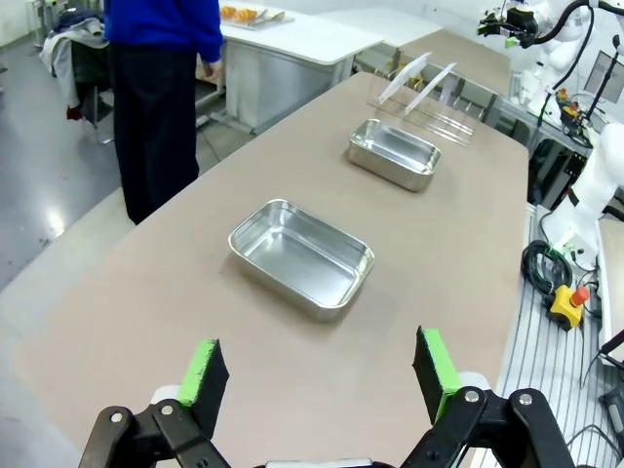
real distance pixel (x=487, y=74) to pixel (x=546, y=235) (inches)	57.0
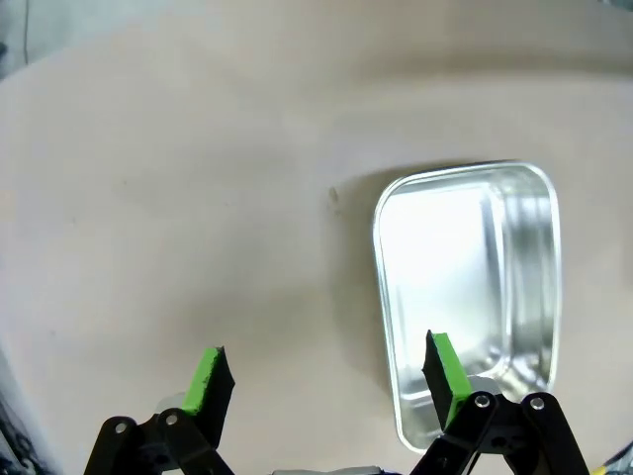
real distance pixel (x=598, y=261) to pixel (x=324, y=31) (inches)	12.4
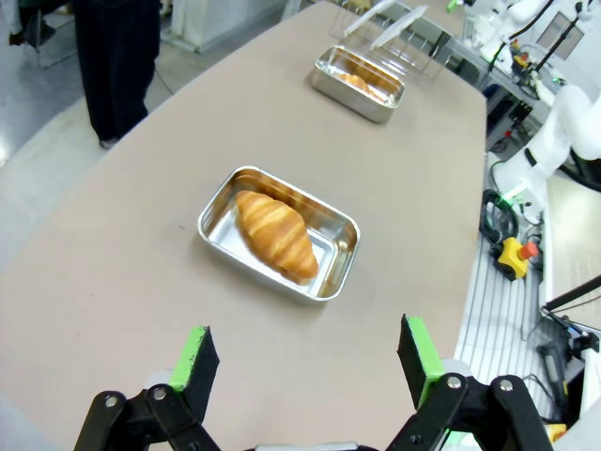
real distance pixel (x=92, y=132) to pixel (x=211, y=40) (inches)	44.6
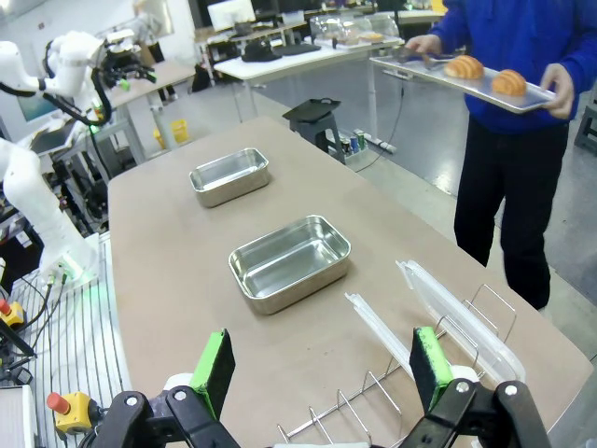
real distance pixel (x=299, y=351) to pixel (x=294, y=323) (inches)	2.0
